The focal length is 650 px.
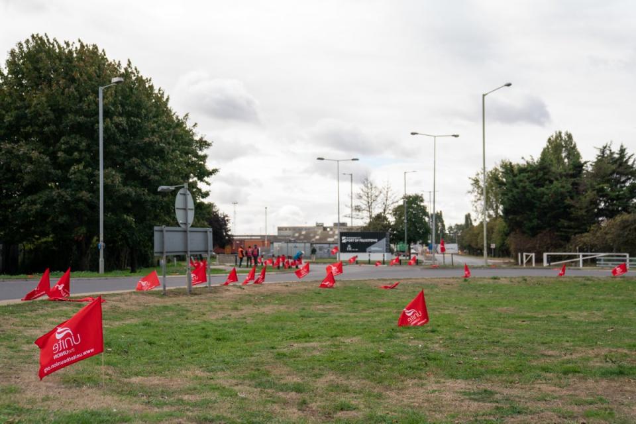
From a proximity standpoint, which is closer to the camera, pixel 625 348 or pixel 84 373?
pixel 84 373

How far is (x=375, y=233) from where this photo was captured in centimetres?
6438

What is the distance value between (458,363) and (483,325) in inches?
169

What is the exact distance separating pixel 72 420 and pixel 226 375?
2.55 m

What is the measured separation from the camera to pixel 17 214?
3450cm

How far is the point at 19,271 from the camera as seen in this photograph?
40594 mm

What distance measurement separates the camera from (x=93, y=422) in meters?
5.73

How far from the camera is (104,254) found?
4347 centimetres

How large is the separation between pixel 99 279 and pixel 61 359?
69.2 feet

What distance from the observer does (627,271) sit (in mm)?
35750

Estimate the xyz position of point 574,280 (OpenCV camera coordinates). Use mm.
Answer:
(11245, 3011, 28359)

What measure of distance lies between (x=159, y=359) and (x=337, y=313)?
709 cm

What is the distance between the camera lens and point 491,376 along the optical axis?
8.06m

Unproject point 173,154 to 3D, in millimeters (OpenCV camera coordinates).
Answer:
(-8779, -3532, 39344)

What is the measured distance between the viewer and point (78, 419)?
578 centimetres

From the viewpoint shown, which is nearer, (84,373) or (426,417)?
(426,417)

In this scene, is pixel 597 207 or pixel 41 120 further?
pixel 597 207

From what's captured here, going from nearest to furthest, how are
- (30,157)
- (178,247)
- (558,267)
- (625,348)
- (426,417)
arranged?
(426,417) → (625,348) → (178,247) → (30,157) → (558,267)

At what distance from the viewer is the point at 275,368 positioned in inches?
341

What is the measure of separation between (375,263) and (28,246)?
1057 inches

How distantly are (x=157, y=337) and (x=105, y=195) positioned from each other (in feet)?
82.1

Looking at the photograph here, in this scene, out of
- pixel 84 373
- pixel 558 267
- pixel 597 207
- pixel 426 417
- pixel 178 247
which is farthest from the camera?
pixel 597 207

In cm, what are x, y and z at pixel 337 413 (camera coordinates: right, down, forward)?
(19, 199, 640)
